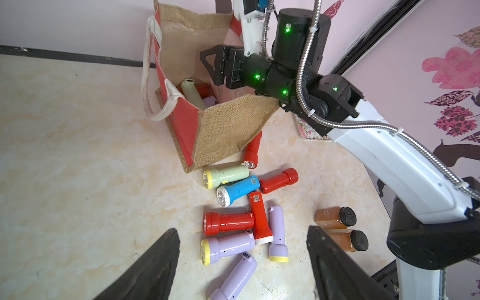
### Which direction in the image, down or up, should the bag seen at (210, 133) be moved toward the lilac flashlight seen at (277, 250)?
down

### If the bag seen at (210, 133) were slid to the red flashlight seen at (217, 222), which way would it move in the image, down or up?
down

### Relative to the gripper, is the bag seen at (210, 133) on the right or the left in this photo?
left

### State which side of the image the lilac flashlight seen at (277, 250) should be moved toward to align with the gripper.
left

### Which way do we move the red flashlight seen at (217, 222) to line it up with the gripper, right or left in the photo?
right

